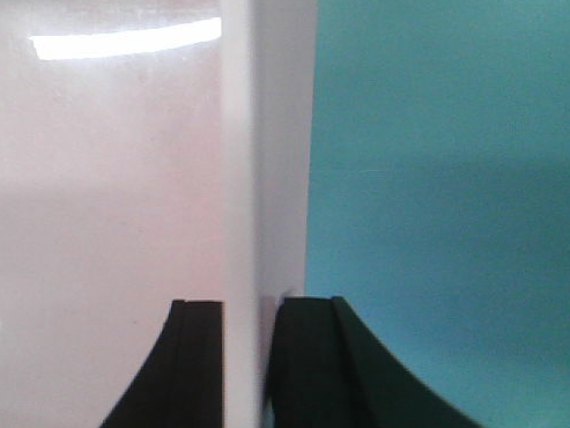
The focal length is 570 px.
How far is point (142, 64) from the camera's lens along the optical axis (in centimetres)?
18.3

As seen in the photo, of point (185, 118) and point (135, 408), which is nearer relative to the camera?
point (135, 408)

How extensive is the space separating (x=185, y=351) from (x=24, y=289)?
0.433ft

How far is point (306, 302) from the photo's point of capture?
0.354 feet

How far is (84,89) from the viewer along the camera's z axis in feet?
0.61

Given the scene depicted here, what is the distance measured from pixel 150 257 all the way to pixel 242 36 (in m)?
0.12

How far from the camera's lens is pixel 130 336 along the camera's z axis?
201 millimetres

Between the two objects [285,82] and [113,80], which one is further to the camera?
[113,80]

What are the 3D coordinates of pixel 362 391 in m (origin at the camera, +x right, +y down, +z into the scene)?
(0.011, 0.025, 0.081)

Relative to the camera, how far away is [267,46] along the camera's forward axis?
0.10 metres

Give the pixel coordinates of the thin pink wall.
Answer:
(257,139)

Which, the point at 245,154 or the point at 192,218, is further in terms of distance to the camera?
the point at 192,218

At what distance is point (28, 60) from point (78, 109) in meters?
0.03

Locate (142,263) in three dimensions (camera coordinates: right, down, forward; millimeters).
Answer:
(-49, 17, 193)

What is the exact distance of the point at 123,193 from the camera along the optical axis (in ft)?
0.62

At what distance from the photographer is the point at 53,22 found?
7.44 inches

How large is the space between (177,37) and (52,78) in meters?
0.04

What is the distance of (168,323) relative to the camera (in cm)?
10.1
